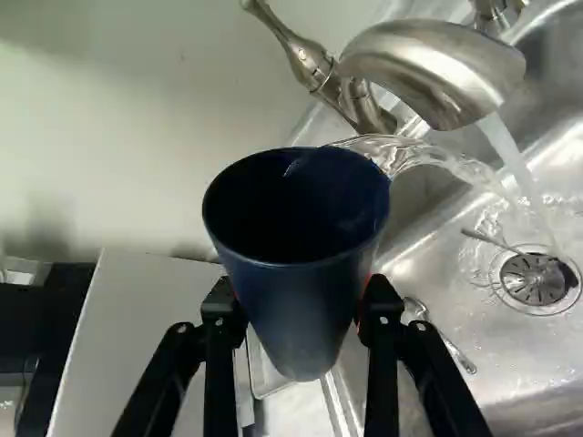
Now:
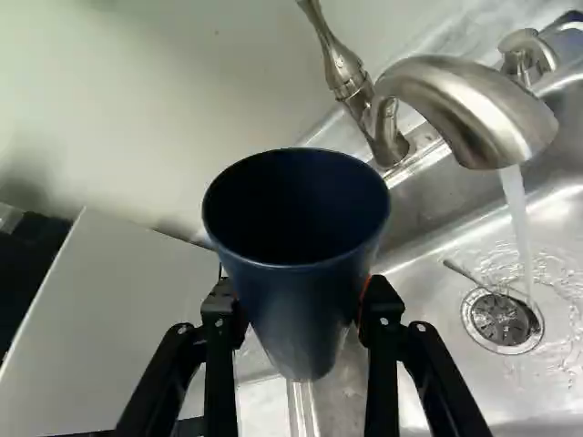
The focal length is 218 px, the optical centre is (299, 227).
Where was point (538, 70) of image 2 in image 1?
[516, 9]
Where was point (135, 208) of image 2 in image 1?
[150, 240]
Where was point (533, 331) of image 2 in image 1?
[571, 285]
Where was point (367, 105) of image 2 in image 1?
[340, 90]
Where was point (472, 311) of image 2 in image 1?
[501, 276]
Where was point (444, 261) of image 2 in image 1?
[462, 230]
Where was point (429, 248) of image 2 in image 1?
[443, 220]
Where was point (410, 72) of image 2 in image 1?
[362, 46]
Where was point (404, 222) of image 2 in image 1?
[410, 198]
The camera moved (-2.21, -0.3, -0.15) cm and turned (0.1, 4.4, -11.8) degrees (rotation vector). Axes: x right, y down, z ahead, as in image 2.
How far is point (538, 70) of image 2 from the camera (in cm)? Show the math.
In image 1: (516, 9)
Lens distortion: too large to triangulate
Depth by eye: about 27.7 cm
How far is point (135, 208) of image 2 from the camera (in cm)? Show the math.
In image 1: (150, 240)
Lens distortion: small
Without the rotation = (150, 240) rotated by (-0.1, -4.4, 11.8) degrees = (125, 207)
Parallax in x = 125 - 135 = -10 px
Pixels from centre = 125 - 299 = -174 px
Depth = (focal length * move right - pixels from centre * move ahead) / parallax = (218 * (-2.21) - (-174) * (-0.15)) / (-10) = (-481.78 - 26.1) / (-10) = -507.88 / (-10) = 50.8 cm
